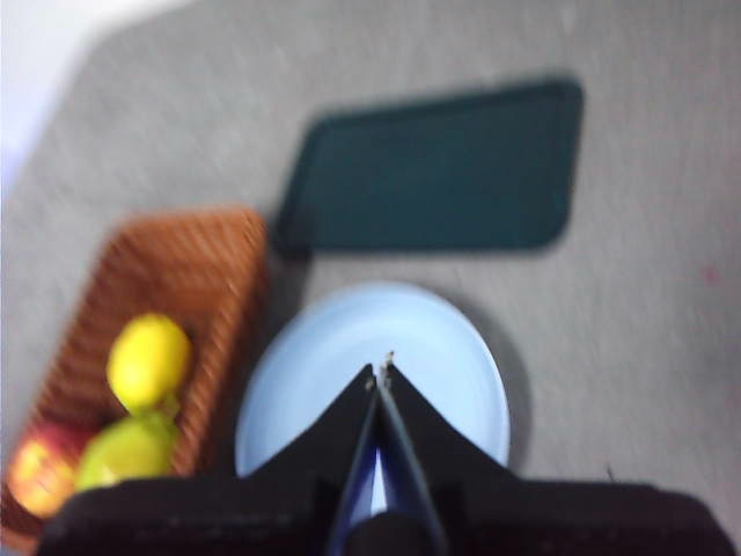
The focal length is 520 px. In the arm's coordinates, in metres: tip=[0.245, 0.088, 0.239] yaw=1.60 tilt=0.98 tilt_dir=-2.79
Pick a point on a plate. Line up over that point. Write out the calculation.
Plate: pixel (349, 360)
Spot straight below the gripper: (547, 515)
Offset right in the image ≈ -0.130 m
Offset up in the image ≈ 0.113 m
Image right, in the arm's axes = (cos(yaw), sin(yaw)) = (cos(1.60), sin(1.60)) = (-0.029, 1.000)
Image up, in the arm's axes = (-sin(yaw), cos(yaw)) = (-1.000, -0.029)
Move = offset right × image right + offset up × image up = -0.130 × (-0.029, 1.000) + 0.113 × (-1.000, -0.029) = (-0.109, -0.133) m
Target = tip + move = (0.245, 0.088) + (-0.109, -0.133) = (0.136, -0.045) m
Length of the move = √((-0.109)² + (-0.133)²) = 0.172 m
Lined up before the move (within 0.02 m)? 0.172 ≥ 0.02, so no
